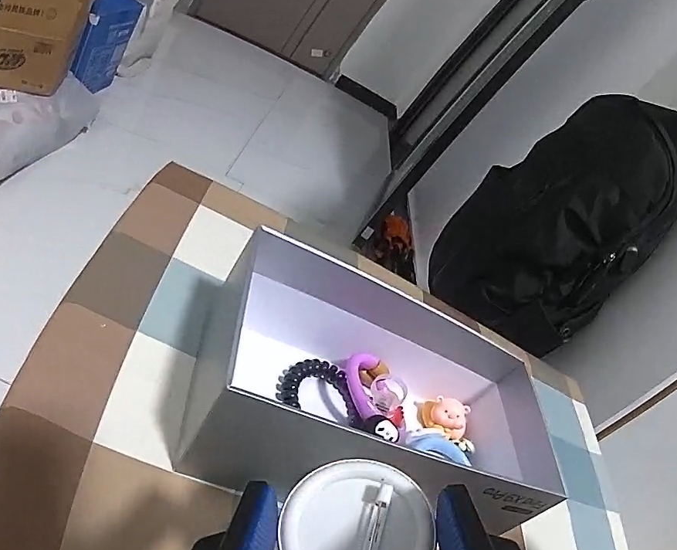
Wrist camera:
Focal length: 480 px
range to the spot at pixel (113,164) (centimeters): 99.1
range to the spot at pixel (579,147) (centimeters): 56.8
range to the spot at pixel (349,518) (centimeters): 11.1
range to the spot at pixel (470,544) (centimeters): 7.9
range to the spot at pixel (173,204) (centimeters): 29.6
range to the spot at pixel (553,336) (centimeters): 56.1
